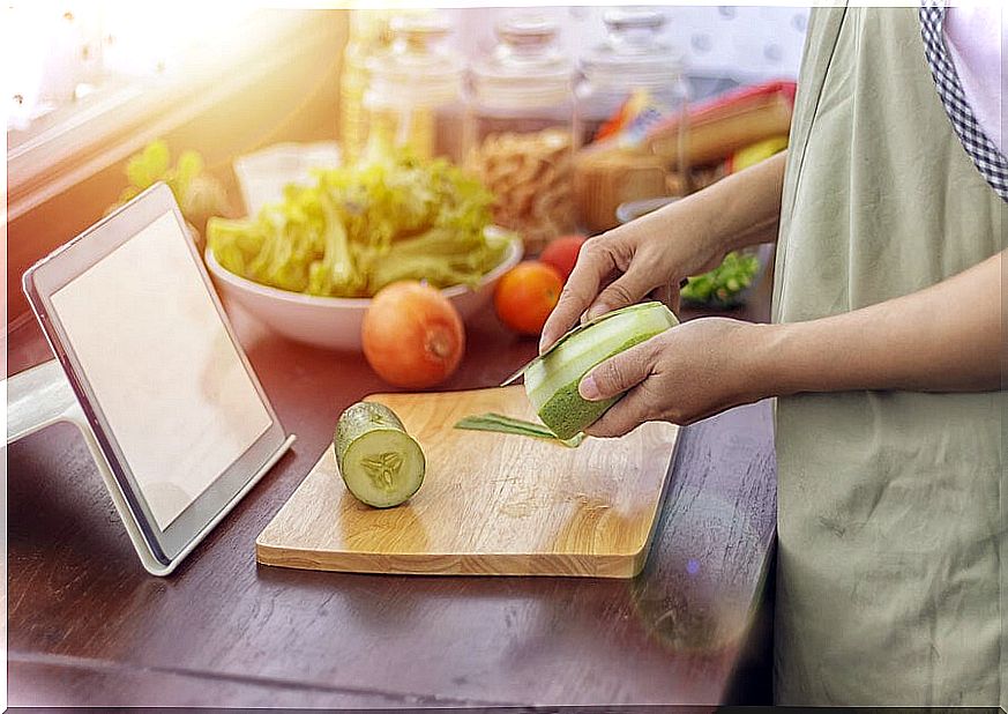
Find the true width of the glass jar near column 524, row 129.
~0.11 m
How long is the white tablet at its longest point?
~0.22 m
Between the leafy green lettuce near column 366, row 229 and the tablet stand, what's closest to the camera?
the tablet stand
